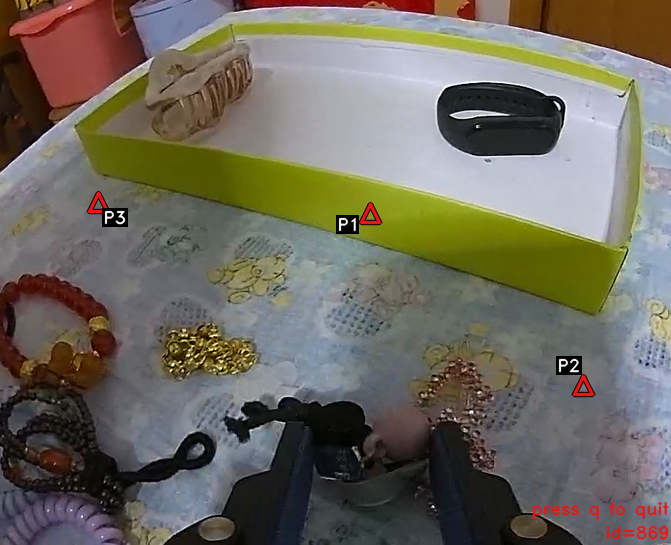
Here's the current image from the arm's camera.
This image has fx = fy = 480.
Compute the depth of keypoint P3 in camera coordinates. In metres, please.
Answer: 0.236 meters
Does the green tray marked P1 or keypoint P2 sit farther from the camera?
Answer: The green tray marked P1
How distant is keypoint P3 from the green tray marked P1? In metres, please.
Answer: 0.157 meters
